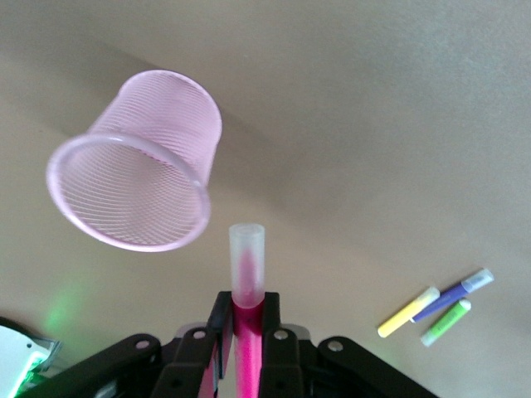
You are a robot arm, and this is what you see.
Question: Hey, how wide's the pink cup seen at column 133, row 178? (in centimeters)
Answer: around 8.8 cm

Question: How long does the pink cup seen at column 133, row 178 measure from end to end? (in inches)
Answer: around 5.0 in

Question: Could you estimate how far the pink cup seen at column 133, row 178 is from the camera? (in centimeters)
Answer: around 25.4 cm

